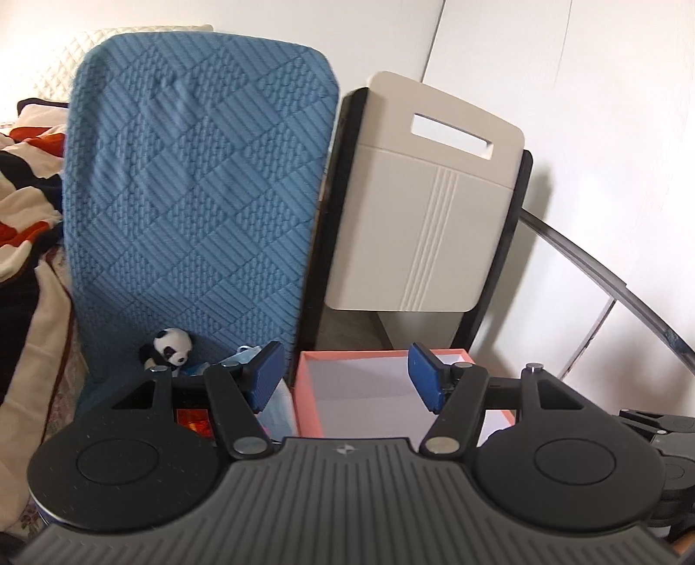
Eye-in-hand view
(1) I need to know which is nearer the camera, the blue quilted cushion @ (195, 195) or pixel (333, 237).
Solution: blue quilted cushion @ (195, 195)
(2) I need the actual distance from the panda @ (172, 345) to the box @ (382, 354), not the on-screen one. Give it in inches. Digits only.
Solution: 13.1
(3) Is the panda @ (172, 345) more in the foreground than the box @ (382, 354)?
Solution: yes
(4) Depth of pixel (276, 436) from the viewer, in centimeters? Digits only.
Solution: 44.8
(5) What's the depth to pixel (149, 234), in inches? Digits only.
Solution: 14.4
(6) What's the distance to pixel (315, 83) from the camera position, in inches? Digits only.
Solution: 13.4
